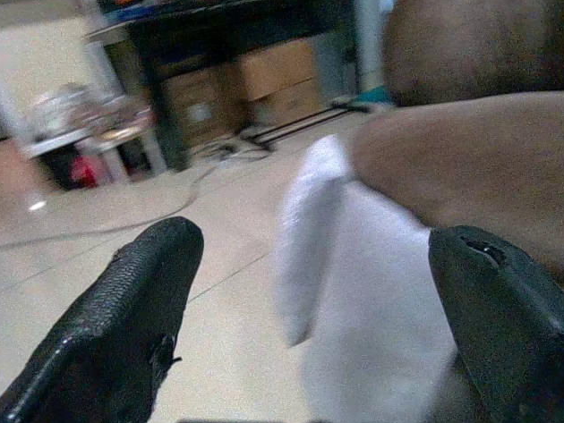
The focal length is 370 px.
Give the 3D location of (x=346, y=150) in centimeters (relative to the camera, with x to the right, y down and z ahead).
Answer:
(12.7, -12.1, 72.3)

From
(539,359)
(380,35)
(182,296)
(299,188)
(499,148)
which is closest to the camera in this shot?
(539,359)

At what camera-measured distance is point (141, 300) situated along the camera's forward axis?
0.066m

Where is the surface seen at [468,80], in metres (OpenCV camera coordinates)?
(0.403, -0.284, 0.777)

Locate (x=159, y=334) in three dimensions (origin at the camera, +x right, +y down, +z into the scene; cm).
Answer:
(-2.5, 2.5, 7.3)

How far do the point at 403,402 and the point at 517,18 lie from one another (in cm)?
75.7

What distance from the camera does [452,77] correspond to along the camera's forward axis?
2.529 ft

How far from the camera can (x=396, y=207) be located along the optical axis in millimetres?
519

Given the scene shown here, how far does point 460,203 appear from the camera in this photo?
1.475ft

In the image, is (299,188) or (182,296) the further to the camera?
(299,188)

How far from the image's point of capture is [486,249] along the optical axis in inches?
3.12

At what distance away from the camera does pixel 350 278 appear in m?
0.491

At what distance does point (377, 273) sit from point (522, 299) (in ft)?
1.298

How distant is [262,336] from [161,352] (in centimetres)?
77.4

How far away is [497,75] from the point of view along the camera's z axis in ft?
2.522

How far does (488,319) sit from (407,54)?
0.801 metres

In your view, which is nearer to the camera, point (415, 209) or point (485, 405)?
point (485, 405)

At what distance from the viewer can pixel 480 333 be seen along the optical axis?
76 millimetres

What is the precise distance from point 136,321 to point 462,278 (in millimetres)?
70

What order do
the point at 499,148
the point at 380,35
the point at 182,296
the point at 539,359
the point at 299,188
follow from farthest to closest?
the point at 380,35
the point at 299,188
the point at 499,148
the point at 182,296
the point at 539,359

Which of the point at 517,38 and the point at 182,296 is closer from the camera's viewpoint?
the point at 182,296

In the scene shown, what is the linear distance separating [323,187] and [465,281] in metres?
0.536

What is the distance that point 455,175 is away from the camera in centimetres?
47.9
